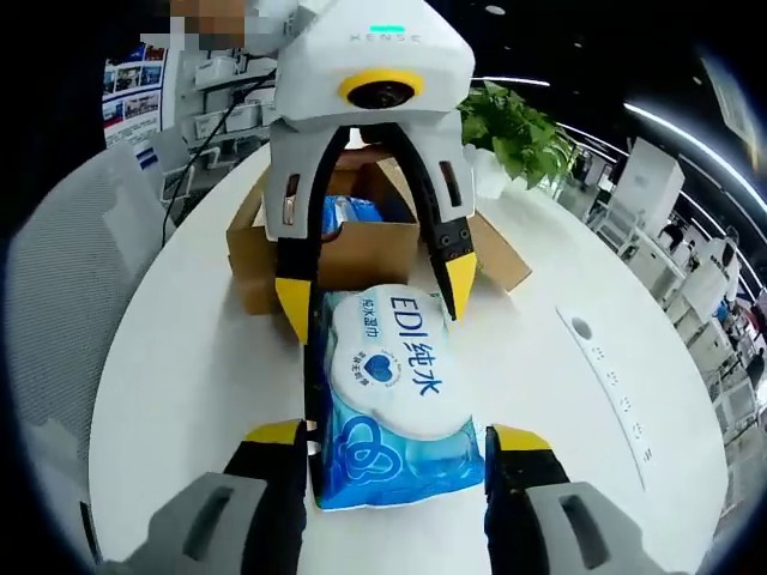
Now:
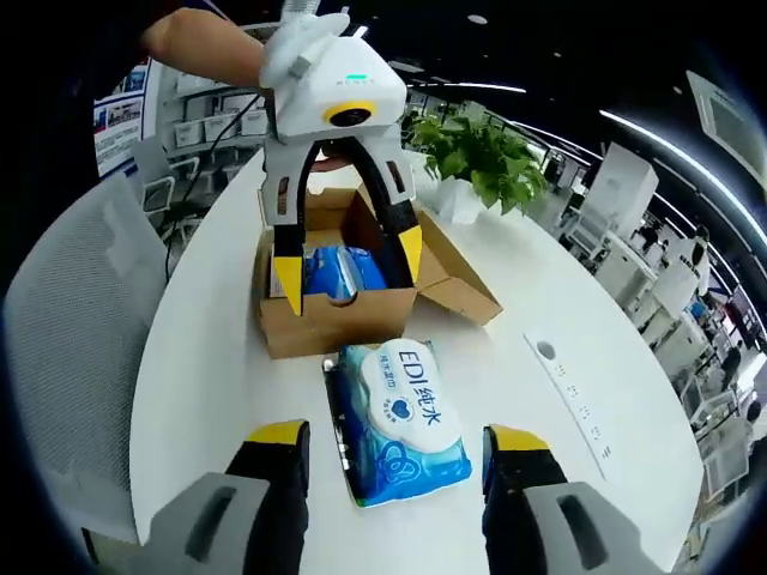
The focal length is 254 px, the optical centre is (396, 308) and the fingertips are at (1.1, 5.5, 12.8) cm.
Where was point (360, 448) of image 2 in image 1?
[327, 427]
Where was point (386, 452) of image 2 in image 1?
[349, 431]
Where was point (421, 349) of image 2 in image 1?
[423, 298]
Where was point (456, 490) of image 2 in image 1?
[461, 499]
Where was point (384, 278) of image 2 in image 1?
[384, 220]
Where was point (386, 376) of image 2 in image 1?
[366, 323]
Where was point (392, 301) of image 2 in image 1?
[388, 236]
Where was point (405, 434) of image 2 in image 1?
[381, 405]
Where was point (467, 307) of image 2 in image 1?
[489, 262]
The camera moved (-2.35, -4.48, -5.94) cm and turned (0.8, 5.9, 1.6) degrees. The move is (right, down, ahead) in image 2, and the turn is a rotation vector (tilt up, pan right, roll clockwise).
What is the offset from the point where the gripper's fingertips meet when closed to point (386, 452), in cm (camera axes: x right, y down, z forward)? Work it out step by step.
Match in image 1: (349, 431)
Lens distortion: large, but it mostly cancels out here
Without the rotation = (349, 431) rotated by (-0.8, -5.9, -1.6) degrees = (325, 440)
Shift in x = 325 - 386 = -61 px
Pixels from centre = 325 - 396 = -71 px
Depth = (focal length × move right - pixels from centre × move ahead) / shift = (254 × (-2.35) - (-71) × (-5.94)) / (-61) = (-596.9 - 421.74) / (-61) = -1018.64 / (-61) = 16.7 cm
Right of the camera ≈ -0.8 cm
Down from the camera ≈ 10.7 cm
Offset = (right, down, depth) - fingertips = (-0.8, 10.7, 16.7) - (1.1, 5.5, 12.8) = (-1.9, 5.2, 3.9) cm
Would closing now pinch that exact spot? no
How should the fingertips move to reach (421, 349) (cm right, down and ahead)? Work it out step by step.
Match in image 1: (423, 298)
Lens distortion: small
Without the rotation = (423, 298) rotated by (-0.8, -5.9, -1.6) degrees = (397, 301)
Shift in y = 301 - 349 = -48 px
Pixels from centre = 301 - 308 = -7 px
Depth = (focal length × move down - pixels from centre × move ahead) / shift = (254 × (-4.48) - (-7) × (-5.94)) / (-48) = (-1137.92 - 41.58) / (-48) = -1179.5 / (-48) = 24.6 cm
Right of the camera = (x - centre x) × depth / focal length = (421 - 396) × 24.6 / 254 = 2.4 cm
Down from the camera = (y - centre y) × depth / focal length = (349 - 308) × 24.6 / 254 = 4.0 cm
Offset = (right, down, depth) - fingertips = (2.4, 4.0, 24.6) - (1.1, 5.5, 12.8) = (1.3, -1.5, 11.8) cm
Would closing now pinch that exact spot? no
